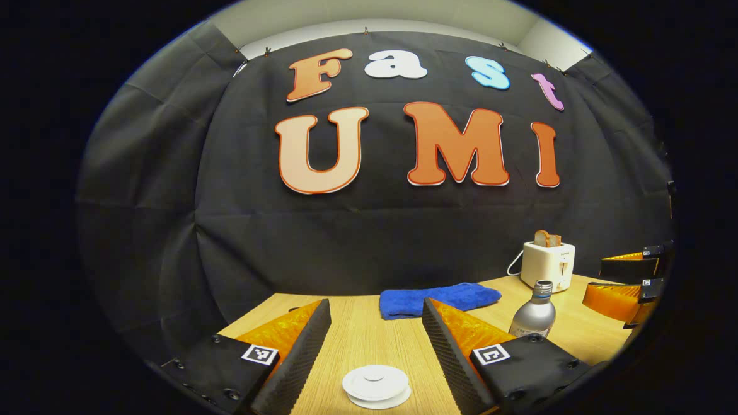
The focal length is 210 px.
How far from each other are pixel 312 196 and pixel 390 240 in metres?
0.285

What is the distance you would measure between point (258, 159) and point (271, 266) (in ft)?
1.384

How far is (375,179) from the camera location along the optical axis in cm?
59.1

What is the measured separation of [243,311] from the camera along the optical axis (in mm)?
559

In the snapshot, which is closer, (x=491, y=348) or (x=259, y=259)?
(x=491, y=348)

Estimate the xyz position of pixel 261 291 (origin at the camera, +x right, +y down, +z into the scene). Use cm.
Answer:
(-39.8, 34.6, 60.7)

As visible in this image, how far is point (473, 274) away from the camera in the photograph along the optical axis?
0.587m

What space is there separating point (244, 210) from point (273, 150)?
25.2 cm

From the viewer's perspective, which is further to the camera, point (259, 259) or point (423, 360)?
point (259, 259)

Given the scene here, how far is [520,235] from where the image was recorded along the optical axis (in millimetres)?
562

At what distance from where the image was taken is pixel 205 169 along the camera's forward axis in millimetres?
550

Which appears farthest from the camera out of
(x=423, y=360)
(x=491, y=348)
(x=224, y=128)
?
(x=224, y=128)

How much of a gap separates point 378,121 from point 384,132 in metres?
0.049

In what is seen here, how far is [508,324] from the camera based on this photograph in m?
0.304

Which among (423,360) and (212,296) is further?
(212,296)

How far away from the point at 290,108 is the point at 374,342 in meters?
0.838

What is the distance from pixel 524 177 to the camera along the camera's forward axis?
0.546 m

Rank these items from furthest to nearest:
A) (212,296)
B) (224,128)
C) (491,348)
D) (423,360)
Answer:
(224,128), (212,296), (423,360), (491,348)

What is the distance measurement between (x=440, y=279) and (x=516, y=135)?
0.644 m

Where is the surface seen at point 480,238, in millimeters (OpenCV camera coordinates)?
(361, 112, 575)

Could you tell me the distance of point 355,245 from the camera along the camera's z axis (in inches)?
23.72

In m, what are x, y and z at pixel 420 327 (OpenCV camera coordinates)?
(0.120, 0.320, 0.388)

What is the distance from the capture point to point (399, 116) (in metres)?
0.582
